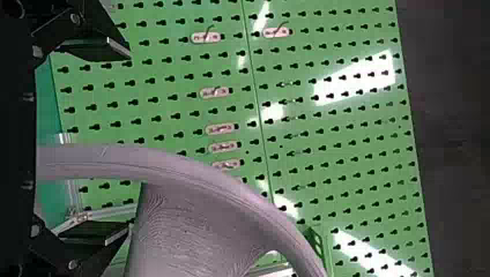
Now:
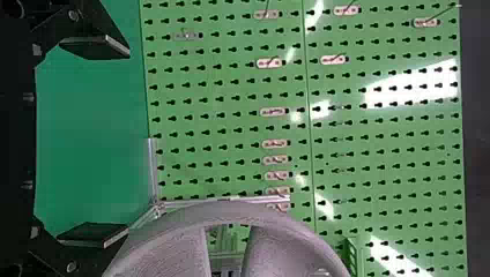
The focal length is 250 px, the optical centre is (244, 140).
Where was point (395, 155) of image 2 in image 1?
[350, 131]
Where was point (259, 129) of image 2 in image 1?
[201, 114]
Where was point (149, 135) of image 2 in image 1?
[62, 130]
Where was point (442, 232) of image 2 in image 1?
[402, 207]
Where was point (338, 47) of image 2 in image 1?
[280, 19]
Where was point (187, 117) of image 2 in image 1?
[111, 104]
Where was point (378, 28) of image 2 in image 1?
[318, 1]
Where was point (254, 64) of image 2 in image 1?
[189, 38]
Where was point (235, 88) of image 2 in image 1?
[168, 67]
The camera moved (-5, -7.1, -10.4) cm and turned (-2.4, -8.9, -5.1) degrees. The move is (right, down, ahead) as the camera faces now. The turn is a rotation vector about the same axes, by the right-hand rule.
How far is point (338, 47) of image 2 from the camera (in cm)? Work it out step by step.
In image 1: (280, 19)
Lens distortion: small
Corrected for the turn = (280, 19) rotated by (2.4, 8.9, 5.1) degrees = (334, 6)
Disparity in y = 6 − 47 = -41 px
Pixels from centre = 6 − 140 = -134 px
Depth = (focal length × move down − pixels from centre × move ahead) / disparity = (250 × (-7.1) − (-134) × (-10.4)) / (-41) = (-1775 − 1393.6) / (-41) = -3168.6 / (-41) = 77.3 cm
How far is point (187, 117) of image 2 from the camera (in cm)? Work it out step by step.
In image 1: (111, 104)
Lens distortion: small
Corrected for the turn = (111, 104) rotated by (2.4, 8.9, 5.1) degrees = (160, 87)
Disparity in y = 87 − 117 = -30 px
Pixels from centre = 87 − 140 = -53 px
Depth = (focal length × move down − pixels from centre × move ahead) / disparity = (250 × (-7.1) − (-53) × (-10.4)) / (-30) = (-1775 − 551.2) / (-30) = -2326.2 / (-30) = 77.5 cm
